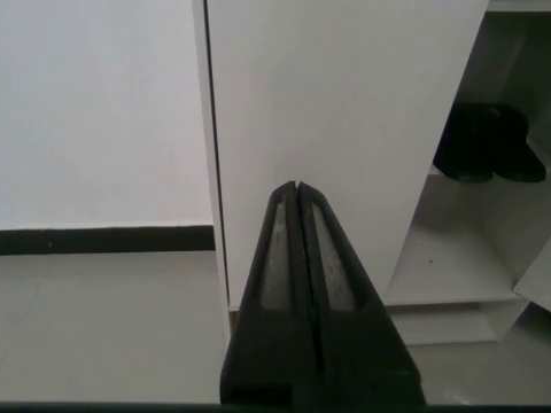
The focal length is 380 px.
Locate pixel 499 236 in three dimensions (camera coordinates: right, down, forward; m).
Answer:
(0.411, 0.056, 0.695)

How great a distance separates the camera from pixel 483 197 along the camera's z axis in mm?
743

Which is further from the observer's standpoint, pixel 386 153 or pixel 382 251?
pixel 382 251

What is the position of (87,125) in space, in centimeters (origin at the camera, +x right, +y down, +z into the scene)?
(-33.3, -14.3, 65.6)

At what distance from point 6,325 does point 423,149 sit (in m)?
0.81

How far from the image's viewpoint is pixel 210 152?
38.2 centimetres

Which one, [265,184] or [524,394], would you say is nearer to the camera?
[265,184]

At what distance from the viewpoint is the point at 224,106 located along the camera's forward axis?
0.36m

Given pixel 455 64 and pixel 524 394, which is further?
pixel 524 394

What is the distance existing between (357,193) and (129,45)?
0.42 metres

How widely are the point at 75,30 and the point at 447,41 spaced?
1.701 ft

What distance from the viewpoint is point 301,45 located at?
1.091 feet

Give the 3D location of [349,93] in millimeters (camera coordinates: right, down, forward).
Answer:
(72, -110, 369)

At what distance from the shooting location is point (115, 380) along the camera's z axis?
0.66 m

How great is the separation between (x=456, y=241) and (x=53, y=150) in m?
0.77

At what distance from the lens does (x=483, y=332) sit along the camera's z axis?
0.73m

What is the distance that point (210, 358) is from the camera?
68.7cm

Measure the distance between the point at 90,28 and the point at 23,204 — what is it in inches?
15.81

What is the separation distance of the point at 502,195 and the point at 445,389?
36.5cm

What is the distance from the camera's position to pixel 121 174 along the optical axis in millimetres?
725

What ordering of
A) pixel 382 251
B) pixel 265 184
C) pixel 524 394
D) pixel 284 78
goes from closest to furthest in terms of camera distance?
1. pixel 284 78
2. pixel 265 184
3. pixel 382 251
4. pixel 524 394

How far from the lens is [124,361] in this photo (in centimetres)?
67.8

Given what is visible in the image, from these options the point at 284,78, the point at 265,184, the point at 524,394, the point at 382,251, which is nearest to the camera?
the point at 284,78
